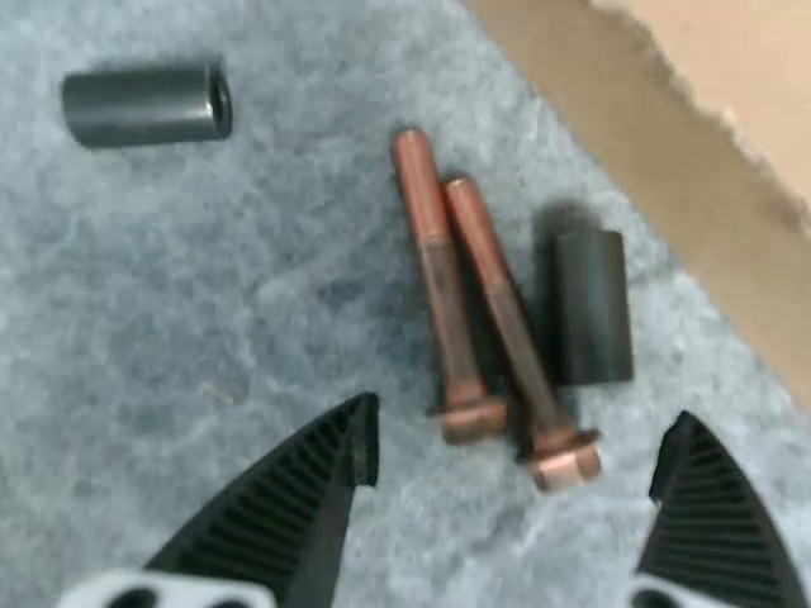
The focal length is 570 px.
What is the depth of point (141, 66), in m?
0.15
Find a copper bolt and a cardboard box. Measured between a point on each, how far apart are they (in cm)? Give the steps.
Copper bolt: pixel (474, 414), depth ≈ 13.1 cm
Cardboard box: pixel (688, 183), depth ≈ 12.9 cm
Offset in the image plane ≈ 7.1 cm
Depth offset = 13.1 - 12.9 = 0.2 cm
Straight-line distance = √(offset in the image plane² + depth offset²) = √(7.1² + 0.2²) = 7.1 cm
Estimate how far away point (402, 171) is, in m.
0.14
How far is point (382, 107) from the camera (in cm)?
15.5
